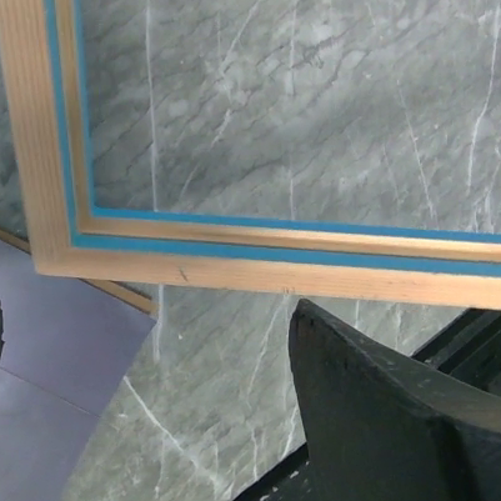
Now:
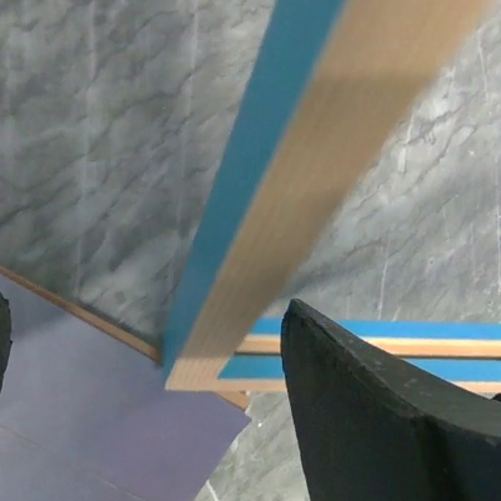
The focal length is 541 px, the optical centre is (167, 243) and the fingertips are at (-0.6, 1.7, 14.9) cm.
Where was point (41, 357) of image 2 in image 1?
out of view
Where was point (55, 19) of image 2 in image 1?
out of view
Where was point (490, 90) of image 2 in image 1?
[376, 15]
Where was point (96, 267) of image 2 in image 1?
out of view
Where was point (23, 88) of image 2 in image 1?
out of view
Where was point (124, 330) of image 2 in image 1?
[22, 239]
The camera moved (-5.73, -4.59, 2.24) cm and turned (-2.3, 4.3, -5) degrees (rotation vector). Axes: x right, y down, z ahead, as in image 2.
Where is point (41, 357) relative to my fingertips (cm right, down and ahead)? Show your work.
In image 1: out of view, so can't triangulate
Depth by eye ≈ 17.2 cm
Right of the camera = (x − centre x) × depth ÷ focal length = (41 − 167) × 17.2 ÷ 541 = -4.0 cm
Down from the camera = (y − centre y) × depth ÷ focal length = (357 − 243) × 17.2 ÷ 541 = 3.6 cm
From the fingertips = (right, down, depth) − fingertips = (-4.0, 3.6, 17.2) − (-0.6, 1.7, 14.9) = (-3.4, 1.9, 2.3) cm
Would closing now pinch that exact spot? no
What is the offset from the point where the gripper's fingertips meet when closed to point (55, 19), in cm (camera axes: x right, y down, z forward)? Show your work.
In image 1: out of view, so can't triangulate
Depth by eye ≈ 14.7 cm
Right of the camera = (x − centre x) × depth ÷ focal length = (55 − 167) × 14.7 ÷ 541 = -3.0 cm
Down from the camera = (y − centre y) × depth ÷ focal length = (19 − 243) × 14.7 ÷ 541 = -6.1 cm
From the fingertips = (right, down, depth) − fingertips = (-3.0, -6.1, 14.7) − (-0.6, 1.7, 14.9) = (-2.4, -7.8, -0.2) cm
Would closing now pinch that exact spot? no
